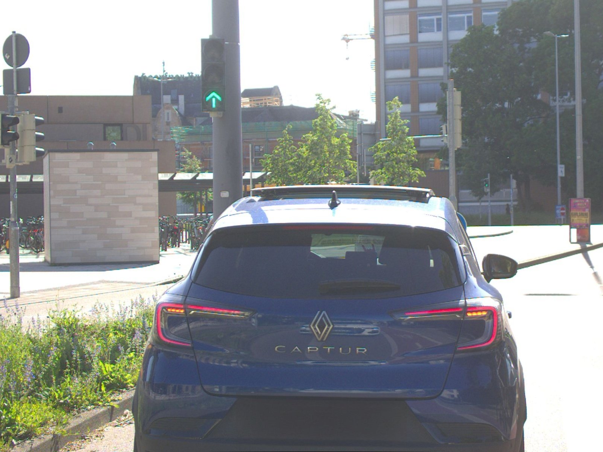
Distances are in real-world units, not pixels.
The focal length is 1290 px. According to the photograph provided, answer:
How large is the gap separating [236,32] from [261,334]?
30.5 ft

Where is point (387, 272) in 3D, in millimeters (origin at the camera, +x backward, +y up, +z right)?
(-5486, -199, 367)

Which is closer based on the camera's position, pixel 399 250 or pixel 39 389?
pixel 399 250

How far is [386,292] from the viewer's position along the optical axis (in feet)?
17.8

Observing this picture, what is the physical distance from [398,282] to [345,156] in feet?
153

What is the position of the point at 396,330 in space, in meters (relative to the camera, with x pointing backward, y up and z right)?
(-5.34, -0.43, 0.39)

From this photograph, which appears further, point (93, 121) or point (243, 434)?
point (93, 121)

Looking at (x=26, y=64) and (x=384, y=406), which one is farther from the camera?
(x=26, y=64)

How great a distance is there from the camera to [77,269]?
2917 cm

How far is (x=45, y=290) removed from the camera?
2360cm

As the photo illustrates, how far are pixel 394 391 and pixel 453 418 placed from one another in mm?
271

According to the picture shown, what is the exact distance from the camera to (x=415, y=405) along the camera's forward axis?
533cm

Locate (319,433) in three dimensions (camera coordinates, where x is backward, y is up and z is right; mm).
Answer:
(-5362, -855, 73)

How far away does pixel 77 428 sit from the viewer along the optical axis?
8.02m

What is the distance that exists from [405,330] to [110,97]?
65.8 metres

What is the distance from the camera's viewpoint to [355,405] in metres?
5.34

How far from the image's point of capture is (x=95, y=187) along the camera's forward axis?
32337mm

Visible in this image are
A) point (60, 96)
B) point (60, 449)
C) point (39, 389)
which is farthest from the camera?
point (60, 96)

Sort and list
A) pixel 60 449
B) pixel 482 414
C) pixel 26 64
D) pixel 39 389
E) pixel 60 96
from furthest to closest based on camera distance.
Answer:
pixel 60 96
pixel 26 64
pixel 39 389
pixel 60 449
pixel 482 414

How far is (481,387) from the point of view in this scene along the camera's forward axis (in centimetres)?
534

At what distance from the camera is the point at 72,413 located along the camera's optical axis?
850cm

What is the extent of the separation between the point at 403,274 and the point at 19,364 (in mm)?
4772

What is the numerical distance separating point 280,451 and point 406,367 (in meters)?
0.63
